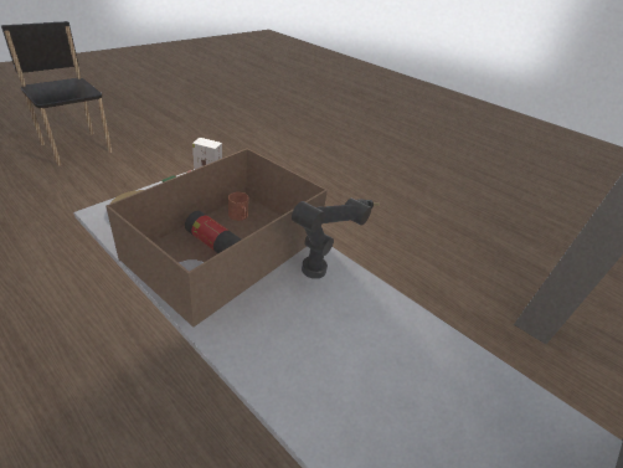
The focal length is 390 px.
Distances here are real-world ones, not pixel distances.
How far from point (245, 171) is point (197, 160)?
0.249 metres

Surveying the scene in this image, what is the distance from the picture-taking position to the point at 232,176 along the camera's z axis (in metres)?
1.550

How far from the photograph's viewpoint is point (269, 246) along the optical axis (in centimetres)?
124.8

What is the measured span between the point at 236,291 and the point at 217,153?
710mm

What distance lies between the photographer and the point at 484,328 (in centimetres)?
211.1

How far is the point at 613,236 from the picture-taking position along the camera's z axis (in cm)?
169.3

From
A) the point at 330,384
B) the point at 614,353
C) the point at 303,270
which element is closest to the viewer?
the point at 330,384

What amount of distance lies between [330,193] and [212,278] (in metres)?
1.954

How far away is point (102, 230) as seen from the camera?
54.47 inches

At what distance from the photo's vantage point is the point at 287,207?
1545 millimetres

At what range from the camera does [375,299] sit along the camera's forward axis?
1307mm

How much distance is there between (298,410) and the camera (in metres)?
0.978

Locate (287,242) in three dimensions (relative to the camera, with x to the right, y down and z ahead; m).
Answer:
(-0.085, 0.029, 1.330)

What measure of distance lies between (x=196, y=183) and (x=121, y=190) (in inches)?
59.56

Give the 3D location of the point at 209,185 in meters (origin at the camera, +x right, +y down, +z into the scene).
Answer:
(-0.390, -0.185, 1.464)

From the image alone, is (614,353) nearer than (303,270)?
No

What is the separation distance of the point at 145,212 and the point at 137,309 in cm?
80.4

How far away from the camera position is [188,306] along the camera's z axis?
107.5 centimetres

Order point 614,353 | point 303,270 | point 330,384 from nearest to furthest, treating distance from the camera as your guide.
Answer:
1. point 330,384
2. point 303,270
3. point 614,353

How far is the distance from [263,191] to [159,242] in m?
0.460

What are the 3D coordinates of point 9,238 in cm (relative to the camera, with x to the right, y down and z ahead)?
(-172.6, 2.7, 212.1)
